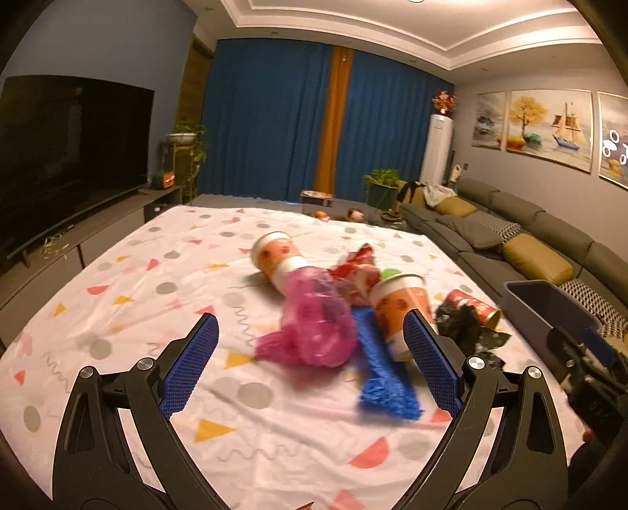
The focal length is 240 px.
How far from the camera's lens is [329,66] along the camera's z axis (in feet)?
8.430

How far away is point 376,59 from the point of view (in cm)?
252.6

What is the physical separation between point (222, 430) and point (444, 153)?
3611 millimetres

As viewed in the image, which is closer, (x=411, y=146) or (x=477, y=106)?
(x=477, y=106)

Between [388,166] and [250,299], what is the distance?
3.354 m

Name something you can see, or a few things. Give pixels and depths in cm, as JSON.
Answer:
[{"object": "patterned tablecloth", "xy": [129, 283], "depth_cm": 28.0}]

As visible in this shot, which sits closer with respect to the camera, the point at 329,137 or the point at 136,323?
the point at 136,323

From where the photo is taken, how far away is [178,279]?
1.036 ft

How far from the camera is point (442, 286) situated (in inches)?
16.58

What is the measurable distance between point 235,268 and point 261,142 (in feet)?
9.974

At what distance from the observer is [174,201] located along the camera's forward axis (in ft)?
6.224

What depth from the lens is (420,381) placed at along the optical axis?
0.700 feet

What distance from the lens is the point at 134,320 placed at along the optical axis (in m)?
0.223

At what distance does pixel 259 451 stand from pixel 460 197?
313.6 centimetres

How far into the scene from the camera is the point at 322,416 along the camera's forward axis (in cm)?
17.2

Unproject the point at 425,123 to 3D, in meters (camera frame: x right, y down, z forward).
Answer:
(1.696, -1.885, 2.917)

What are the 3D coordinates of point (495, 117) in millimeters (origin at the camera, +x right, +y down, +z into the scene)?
(2236, -1604, 1906)

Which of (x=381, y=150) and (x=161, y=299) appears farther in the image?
(x=381, y=150)
